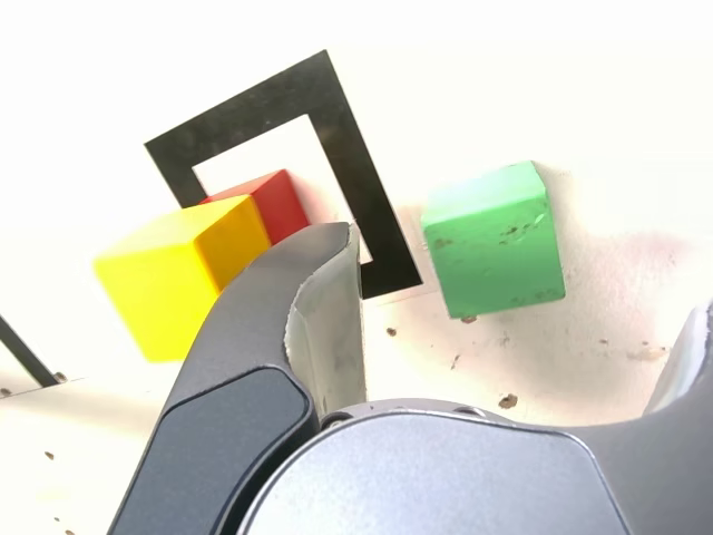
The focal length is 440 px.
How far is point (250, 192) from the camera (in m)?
0.164
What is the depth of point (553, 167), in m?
0.165
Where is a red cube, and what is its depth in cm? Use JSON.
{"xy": [273, 192], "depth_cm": 17.5}
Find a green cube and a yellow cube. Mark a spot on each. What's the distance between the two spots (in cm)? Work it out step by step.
Green cube: at (488, 225), depth ≈ 14.1 cm
Yellow cube: at (164, 275), depth ≈ 12.7 cm
Gap in the image plane ≈ 10.0 cm
Depth gap = 14.1 − 12.7 = 1.4 cm
Total distance = √(gap in the image plane² + depth gap²) = √(10.0² + 1.4²) = 10.1 cm
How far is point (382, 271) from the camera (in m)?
0.203
